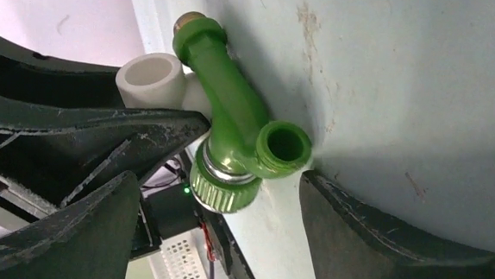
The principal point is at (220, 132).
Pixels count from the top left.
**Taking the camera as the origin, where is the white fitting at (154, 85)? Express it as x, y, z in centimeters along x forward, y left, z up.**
17.6, 3.1, 2.2

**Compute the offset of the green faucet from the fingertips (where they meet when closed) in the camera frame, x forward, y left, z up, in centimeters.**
-0.3, -1.4, 1.1

